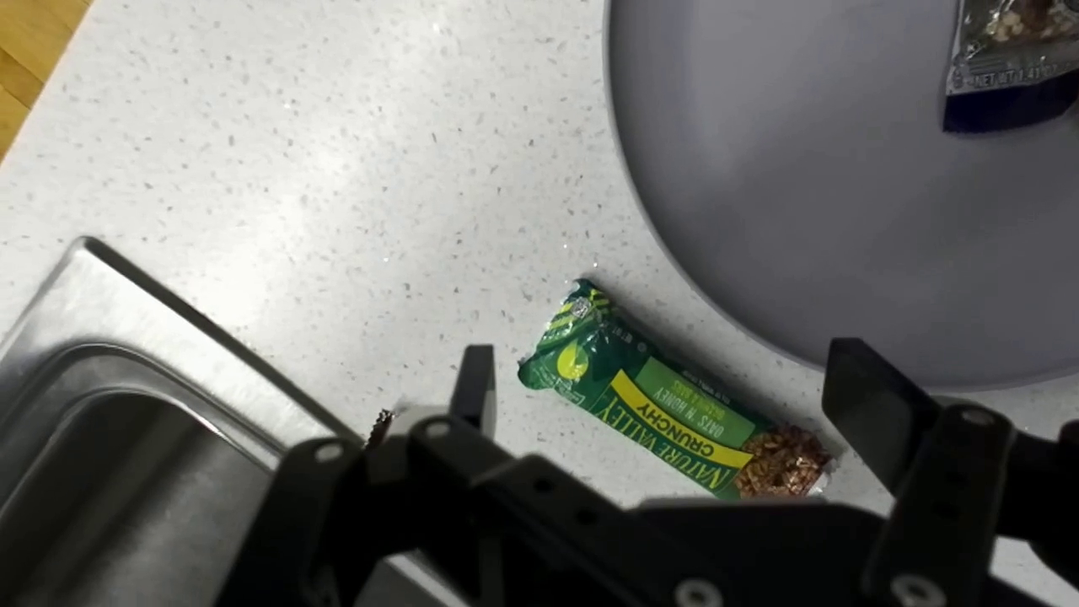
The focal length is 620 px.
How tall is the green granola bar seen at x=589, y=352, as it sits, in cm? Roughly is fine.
3
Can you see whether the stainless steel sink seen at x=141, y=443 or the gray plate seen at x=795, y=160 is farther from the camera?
stainless steel sink
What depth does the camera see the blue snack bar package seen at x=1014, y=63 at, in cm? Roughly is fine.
21
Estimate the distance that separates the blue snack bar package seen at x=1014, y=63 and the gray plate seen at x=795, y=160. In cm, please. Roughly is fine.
7
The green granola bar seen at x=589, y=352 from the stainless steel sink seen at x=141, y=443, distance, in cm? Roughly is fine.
35
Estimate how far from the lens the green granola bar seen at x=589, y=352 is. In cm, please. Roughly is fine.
24
